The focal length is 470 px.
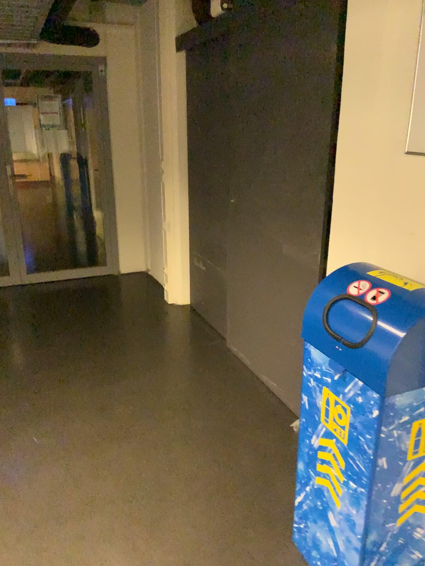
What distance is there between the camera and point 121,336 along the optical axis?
3.54 m

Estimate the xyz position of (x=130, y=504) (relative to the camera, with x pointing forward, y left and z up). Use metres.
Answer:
(1.96, 0.34, -0.95)

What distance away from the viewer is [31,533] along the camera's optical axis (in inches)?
71.5

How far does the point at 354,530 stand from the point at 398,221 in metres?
1.01

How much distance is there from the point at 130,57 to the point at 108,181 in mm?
1177

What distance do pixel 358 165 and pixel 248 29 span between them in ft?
4.08

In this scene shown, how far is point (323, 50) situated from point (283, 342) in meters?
1.45

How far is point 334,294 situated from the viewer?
142 centimetres

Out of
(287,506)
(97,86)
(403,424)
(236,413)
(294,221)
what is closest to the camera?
(403,424)

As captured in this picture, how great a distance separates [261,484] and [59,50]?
385cm

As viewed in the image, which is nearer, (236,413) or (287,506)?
(287,506)

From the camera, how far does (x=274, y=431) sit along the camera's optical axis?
95.6 inches

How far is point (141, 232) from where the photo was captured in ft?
16.0

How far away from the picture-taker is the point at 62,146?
14.8 ft

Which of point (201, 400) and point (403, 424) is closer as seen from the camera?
point (403, 424)

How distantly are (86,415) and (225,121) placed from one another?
195 cm

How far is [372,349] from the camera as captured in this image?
1.24 meters

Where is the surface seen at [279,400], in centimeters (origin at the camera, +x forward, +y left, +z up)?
(263, -38, -69)

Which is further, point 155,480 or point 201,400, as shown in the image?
point 201,400

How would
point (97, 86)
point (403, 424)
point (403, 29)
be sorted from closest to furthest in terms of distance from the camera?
point (403, 424) → point (403, 29) → point (97, 86)

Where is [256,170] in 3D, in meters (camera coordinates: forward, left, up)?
(2.64, -0.25, 0.60)

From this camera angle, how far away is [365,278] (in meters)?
1.38

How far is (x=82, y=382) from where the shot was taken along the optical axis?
114 inches
